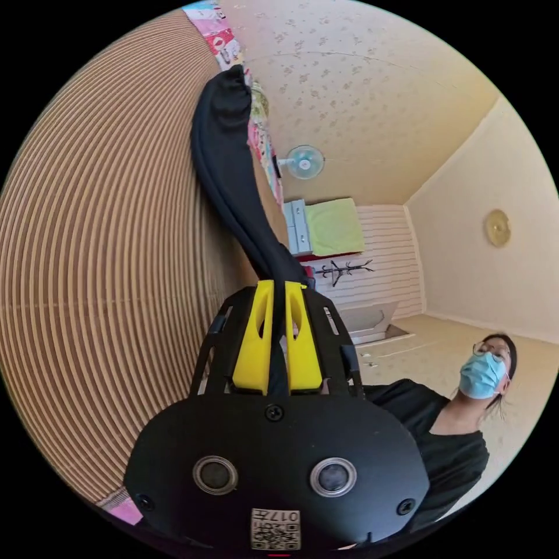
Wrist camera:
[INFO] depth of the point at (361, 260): 258.9 cm
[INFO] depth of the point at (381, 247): 251.3 cm
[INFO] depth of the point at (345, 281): 268.7 cm
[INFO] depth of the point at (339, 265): 263.4 cm
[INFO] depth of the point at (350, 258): 259.8 cm
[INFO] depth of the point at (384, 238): 247.9 cm
